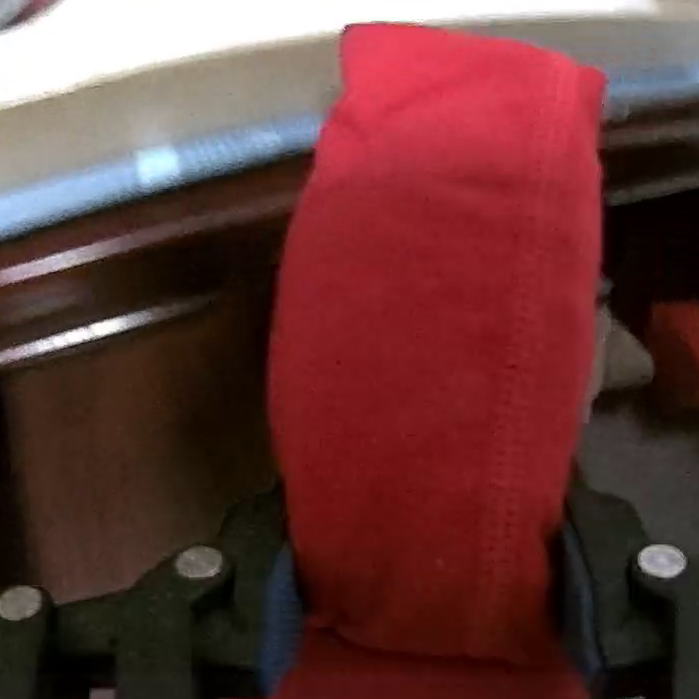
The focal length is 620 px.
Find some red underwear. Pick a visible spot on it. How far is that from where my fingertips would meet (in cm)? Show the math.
Where the fingertips would meet: pixel (430, 449), depth ≈ 13.1 cm
Red underwear: pixel (438, 307), depth ≈ 8.1 cm
Ahead = object depth - fingertip depth = 8.1 - 13.1 = -5.0 cm
Right of the fingertips ≈ 0.1 cm
Down from the fingertips ≈ -3.2 cm
Total distance = sqrt(ahead^2 + right^2 + down^2) = sqrt((-5.0)^2 + 0.1^2 + (-3.2)^2) = 5.9 cm
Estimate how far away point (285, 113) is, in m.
0.161
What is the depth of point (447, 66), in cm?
9.2
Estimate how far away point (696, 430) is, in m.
0.310
